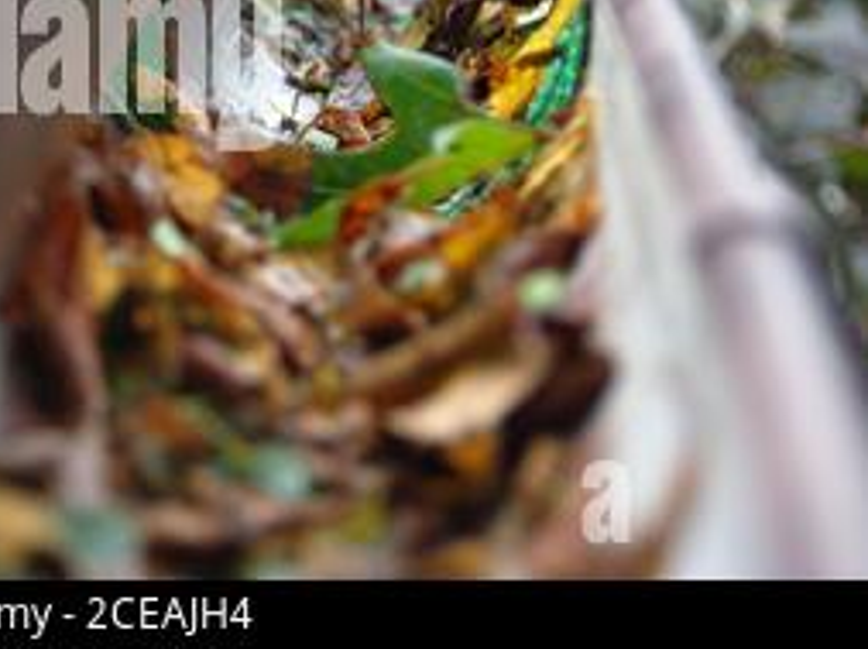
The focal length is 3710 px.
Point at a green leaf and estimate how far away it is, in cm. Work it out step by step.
Pixel: (409, 145)
Endpoints: (276, 235), (471, 108)
Size in the image = √((471 − 276)² + (235 − 108)²) = 233 px
Physical size ≈ 6.2 cm
Depth = focal length × physical size / size in the image = 3710 × 6.2 / 233 = 98.7 cm
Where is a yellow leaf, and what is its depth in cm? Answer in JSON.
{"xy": [536, 53], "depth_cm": 108.7}
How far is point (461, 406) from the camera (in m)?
0.772
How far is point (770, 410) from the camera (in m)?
0.667
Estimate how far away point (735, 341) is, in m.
0.687
